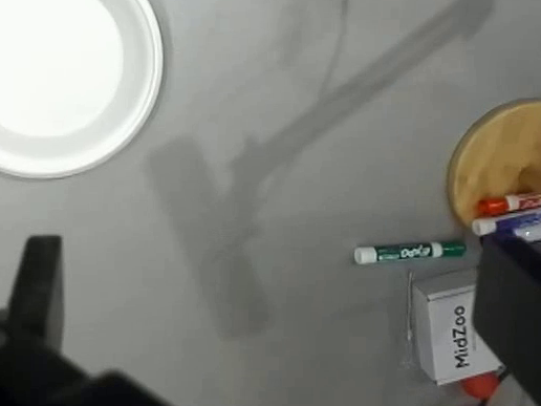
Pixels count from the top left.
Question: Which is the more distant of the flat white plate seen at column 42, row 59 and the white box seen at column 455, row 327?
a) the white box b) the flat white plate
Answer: a

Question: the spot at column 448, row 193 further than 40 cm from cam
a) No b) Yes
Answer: b

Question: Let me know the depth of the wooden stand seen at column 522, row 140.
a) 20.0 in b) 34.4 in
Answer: b

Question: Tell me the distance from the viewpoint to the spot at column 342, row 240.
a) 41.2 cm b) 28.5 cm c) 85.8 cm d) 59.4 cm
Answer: c

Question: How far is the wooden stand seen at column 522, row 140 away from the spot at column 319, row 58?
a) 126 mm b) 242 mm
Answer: b

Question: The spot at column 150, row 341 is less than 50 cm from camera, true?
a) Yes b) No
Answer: b

